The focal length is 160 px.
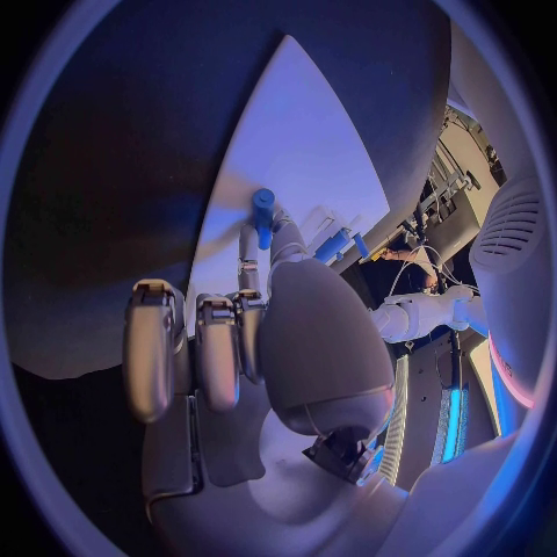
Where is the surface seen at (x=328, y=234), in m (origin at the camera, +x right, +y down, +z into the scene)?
(0.066, -0.041, 0.178)

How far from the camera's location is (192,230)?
0.099 m

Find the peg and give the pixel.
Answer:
(263, 216)

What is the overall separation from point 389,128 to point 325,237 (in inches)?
4.77

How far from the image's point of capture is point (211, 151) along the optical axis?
0.066 m

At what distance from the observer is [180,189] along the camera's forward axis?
0.237ft

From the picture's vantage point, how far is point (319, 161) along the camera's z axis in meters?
0.102

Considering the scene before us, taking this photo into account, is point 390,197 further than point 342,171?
Yes

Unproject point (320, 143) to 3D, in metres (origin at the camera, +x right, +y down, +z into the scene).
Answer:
(0.031, -0.073, 0.088)

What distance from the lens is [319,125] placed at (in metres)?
0.077

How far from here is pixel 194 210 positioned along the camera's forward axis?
0.089 m

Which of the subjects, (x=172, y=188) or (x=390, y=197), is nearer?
(x=172, y=188)

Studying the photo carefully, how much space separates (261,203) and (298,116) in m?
0.048

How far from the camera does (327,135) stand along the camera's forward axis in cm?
8.5

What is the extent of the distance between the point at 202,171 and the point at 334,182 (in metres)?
0.115

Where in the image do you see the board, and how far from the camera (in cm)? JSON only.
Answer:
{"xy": [302, 129], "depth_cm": 7.5}

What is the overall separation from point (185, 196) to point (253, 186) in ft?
0.141

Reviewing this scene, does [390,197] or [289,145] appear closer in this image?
[289,145]

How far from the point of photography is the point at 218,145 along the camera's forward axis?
65mm
